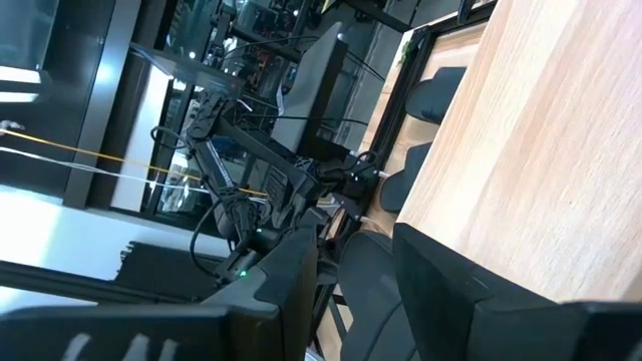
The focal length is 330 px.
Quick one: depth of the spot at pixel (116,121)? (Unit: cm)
Depth: 325.0 centimeters.
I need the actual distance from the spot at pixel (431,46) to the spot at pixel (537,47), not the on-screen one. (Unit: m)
Around 0.497 meters, point to point.
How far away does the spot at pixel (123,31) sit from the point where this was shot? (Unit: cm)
Estimated at 298.0 centimeters.
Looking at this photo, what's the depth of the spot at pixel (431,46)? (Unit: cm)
The spot at pixel (431,46) sits about 68.9 centimeters away.
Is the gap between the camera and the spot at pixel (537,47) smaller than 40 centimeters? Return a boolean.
true
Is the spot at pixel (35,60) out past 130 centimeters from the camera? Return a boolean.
true
